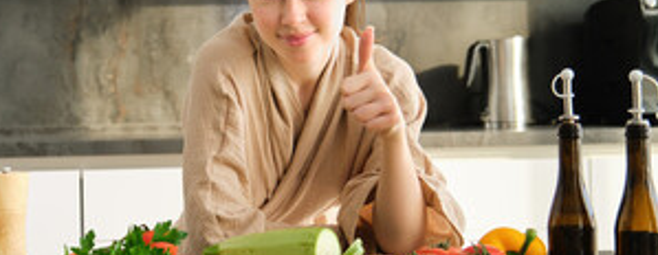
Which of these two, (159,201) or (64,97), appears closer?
(159,201)

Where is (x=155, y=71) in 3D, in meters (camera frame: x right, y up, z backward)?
(-0.56, 0.18, -3.62)

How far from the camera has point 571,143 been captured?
1379 millimetres

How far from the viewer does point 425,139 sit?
304 cm

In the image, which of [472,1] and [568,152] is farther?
[472,1]

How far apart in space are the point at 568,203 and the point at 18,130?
98.5 inches

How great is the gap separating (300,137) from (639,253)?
2.33 ft

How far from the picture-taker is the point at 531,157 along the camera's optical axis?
314 centimetres

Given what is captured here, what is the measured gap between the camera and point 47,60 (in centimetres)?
357

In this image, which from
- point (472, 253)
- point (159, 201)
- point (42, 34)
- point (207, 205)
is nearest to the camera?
point (472, 253)

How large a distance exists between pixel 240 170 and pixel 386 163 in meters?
0.23

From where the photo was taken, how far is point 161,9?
3.61 m

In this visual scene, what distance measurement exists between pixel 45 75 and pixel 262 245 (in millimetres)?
2306

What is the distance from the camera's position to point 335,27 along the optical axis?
1756 millimetres

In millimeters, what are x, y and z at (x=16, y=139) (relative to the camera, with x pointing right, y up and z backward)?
(-844, -34, -2998)

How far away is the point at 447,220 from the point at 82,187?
1.49 meters

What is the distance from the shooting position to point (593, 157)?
10.3 ft

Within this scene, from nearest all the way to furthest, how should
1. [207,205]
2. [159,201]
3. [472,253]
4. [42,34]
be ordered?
[472,253]
[207,205]
[159,201]
[42,34]

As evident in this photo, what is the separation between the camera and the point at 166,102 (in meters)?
3.62

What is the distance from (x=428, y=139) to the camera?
305 centimetres

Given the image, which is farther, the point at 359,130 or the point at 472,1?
the point at 472,1

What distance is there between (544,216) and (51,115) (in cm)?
156

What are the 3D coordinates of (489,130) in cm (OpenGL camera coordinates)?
(44, -1, -316)
